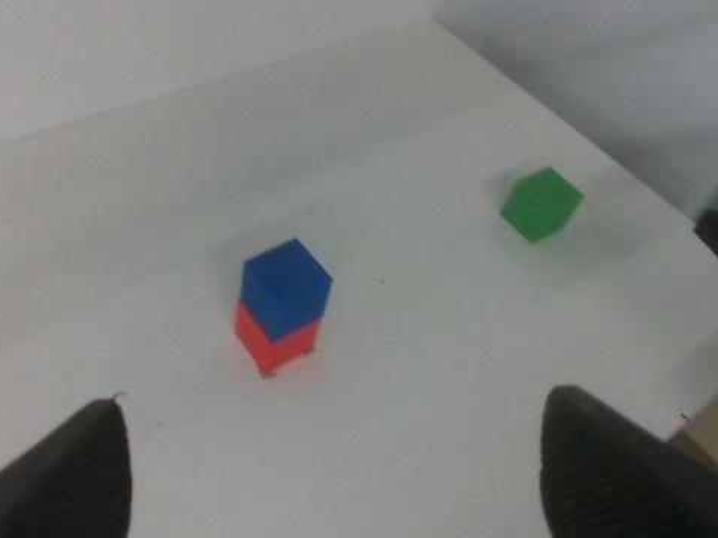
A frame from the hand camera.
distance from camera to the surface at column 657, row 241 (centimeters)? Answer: 76.3 centimeters
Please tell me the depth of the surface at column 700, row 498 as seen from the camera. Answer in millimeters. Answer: 83 millimeters
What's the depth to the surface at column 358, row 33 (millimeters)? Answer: 916 millimeters
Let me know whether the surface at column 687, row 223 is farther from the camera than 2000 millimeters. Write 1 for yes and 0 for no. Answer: 0
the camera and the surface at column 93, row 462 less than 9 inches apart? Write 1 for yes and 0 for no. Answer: 1
